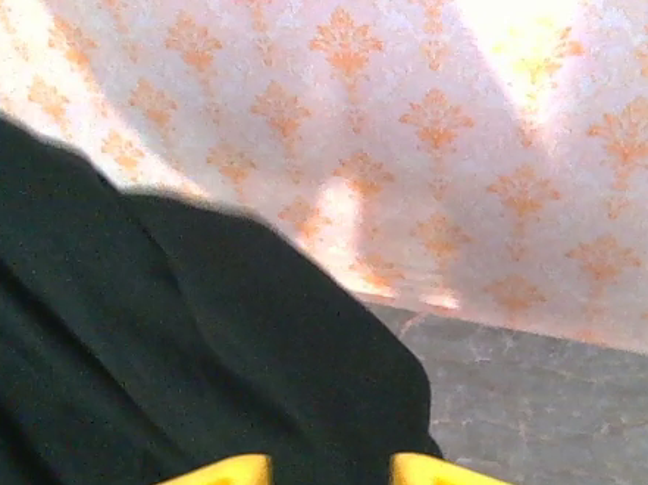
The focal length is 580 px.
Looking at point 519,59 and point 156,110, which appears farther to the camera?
point 156,110

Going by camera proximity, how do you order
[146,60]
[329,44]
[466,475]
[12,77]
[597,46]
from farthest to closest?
[12,77] > [146,60] > [329,44] > [597,46] > [466,475]

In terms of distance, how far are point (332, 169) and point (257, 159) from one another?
8.0 cm

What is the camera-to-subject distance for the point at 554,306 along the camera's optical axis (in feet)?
1.790

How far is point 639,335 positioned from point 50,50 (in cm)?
63.2

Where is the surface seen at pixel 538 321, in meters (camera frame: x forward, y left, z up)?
(0.562, -0.212, -0.078)

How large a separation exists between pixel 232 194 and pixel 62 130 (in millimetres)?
216

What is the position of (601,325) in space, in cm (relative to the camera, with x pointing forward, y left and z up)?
(53.8, -26.4, -7.9)

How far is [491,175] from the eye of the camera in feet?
1.566

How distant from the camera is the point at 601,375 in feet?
1.686

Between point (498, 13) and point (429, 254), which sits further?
point (429, 254)

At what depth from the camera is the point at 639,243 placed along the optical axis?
1.523ft

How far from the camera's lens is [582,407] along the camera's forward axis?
494 mm

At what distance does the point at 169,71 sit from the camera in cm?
53.6

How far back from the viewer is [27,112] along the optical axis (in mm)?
659

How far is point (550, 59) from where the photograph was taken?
396mm

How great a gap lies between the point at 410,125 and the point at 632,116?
0.163 metres
